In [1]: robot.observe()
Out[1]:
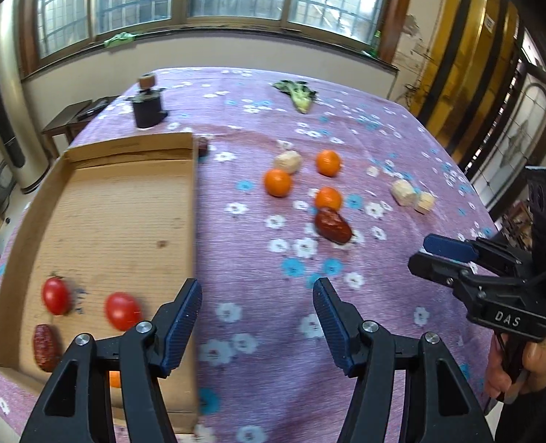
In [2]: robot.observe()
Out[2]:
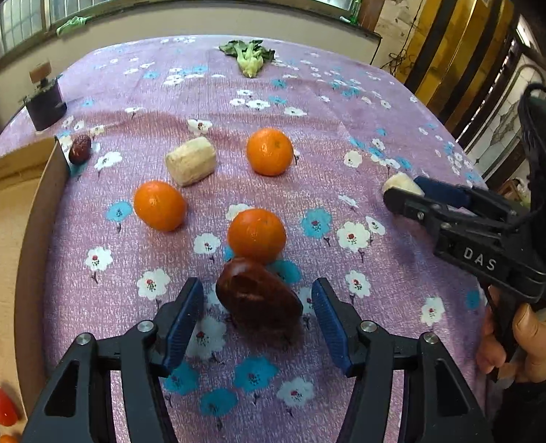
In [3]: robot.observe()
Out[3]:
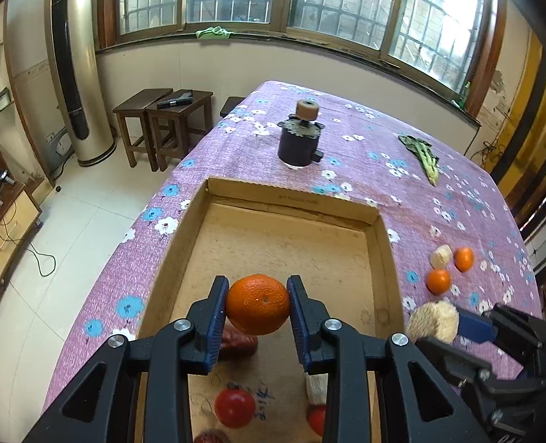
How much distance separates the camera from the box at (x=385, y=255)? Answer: 21.7 centimeters.
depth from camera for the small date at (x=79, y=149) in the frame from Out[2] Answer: 13.9 centimeters.
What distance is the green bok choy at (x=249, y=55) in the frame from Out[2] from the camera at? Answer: 28.9 centimeters.
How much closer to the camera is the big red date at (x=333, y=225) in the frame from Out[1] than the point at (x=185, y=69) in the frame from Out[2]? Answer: 5.0 centimeters.
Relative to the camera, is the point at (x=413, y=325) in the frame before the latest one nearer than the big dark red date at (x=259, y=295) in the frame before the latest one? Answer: Nope.
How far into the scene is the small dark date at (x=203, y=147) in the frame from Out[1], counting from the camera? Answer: 28.6 centimeters.
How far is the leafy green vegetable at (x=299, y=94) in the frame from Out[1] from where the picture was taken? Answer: 45.2 centimeters.
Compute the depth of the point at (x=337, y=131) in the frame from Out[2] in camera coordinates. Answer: 23.6 centimeters.
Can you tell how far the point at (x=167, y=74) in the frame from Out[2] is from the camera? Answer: 25.8 centimeters.
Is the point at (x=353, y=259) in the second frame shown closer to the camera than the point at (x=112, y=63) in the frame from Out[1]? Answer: Yep.
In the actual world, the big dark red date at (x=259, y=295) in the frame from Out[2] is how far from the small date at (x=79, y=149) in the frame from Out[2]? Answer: 19.8 centimeters.
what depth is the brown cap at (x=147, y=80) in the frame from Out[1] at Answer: 27.8 centimeters.
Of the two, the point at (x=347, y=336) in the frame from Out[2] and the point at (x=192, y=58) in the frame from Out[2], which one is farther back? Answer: The point at (x=192, y=58) in the frame from Out[2].
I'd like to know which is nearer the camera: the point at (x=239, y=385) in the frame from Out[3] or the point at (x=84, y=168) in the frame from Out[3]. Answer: The point at (x=239, y=385) in the frame from Out[3].
